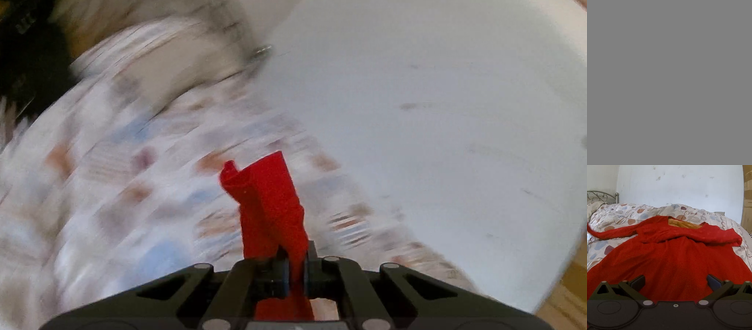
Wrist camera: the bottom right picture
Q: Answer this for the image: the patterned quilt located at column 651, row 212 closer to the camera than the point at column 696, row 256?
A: No
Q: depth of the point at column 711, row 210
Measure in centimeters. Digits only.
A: 125.4
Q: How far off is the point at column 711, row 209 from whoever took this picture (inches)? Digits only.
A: 49.1
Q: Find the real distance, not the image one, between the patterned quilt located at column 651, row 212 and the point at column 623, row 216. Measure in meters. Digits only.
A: 0.215
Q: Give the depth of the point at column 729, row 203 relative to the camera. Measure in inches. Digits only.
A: 43.5
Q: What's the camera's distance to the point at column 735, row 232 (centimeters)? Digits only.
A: 32.5
